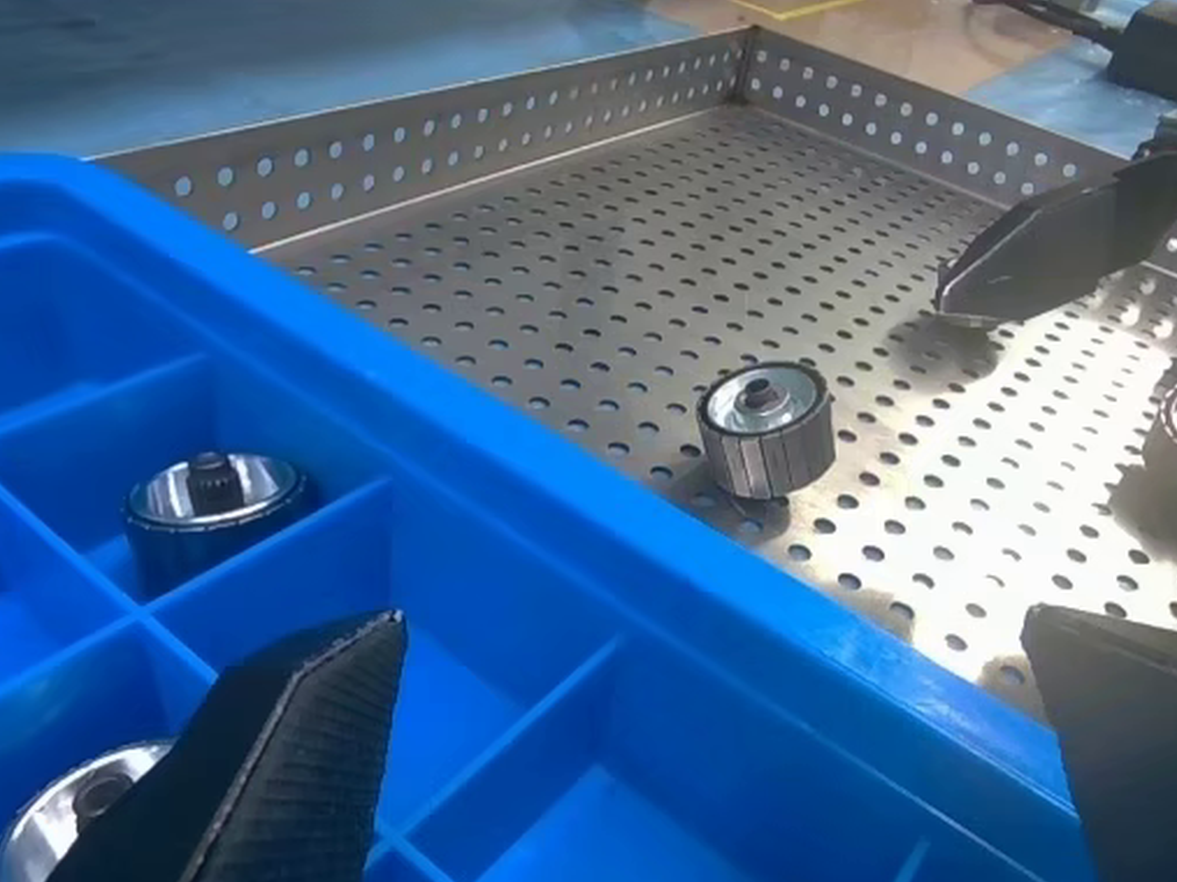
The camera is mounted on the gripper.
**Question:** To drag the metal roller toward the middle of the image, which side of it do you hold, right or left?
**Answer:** Left

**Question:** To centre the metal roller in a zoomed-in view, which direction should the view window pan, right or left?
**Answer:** Right

